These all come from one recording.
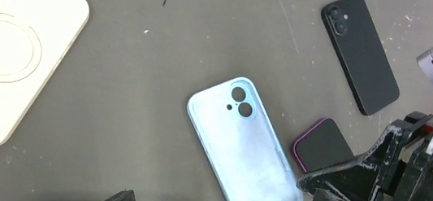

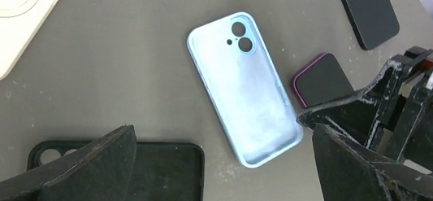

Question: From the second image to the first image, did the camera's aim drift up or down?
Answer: up

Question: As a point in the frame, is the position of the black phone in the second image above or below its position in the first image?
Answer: above

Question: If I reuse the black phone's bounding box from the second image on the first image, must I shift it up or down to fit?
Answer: down

